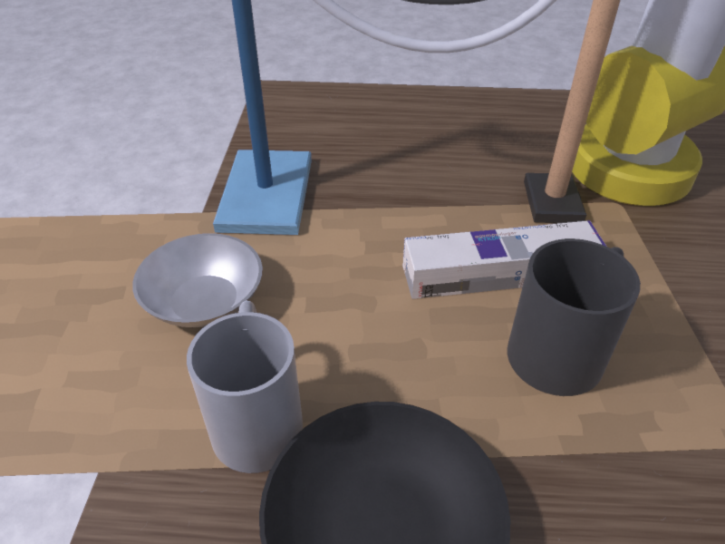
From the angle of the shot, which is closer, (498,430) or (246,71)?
(498,430)

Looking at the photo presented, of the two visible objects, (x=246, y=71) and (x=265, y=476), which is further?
(x=246, y=71)

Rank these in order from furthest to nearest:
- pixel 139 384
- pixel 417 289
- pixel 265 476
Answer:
pixel 417 289
pixel 139 384
pixel 265 476

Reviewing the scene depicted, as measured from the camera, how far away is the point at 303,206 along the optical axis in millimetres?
642

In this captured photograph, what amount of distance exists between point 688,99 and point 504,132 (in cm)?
22.1

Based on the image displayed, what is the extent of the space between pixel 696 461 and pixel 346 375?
0.848 ft

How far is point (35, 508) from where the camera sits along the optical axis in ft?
3.850

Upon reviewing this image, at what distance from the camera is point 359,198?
2.154 feet

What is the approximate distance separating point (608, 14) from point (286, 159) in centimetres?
34.5

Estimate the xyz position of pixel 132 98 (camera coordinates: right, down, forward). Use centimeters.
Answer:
(-85.6, -64.7, 231.2)

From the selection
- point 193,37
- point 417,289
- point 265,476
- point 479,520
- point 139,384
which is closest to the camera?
point 479,520

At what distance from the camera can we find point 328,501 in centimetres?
41.0

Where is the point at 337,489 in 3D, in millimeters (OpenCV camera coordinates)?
(-17, 146, 417)

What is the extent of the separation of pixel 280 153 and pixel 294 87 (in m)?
0.184

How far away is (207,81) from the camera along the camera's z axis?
2.411 meters

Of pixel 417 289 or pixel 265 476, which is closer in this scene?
pixel 265 476

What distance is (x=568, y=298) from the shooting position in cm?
50.4

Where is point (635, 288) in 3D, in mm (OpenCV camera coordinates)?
(189, 12, 428)

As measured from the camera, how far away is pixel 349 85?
837 mm

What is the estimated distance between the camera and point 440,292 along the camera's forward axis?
1.798ft

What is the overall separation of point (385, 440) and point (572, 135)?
33.9 cm

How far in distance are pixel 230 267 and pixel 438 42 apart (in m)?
0.270

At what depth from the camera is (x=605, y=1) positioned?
1.633 ft
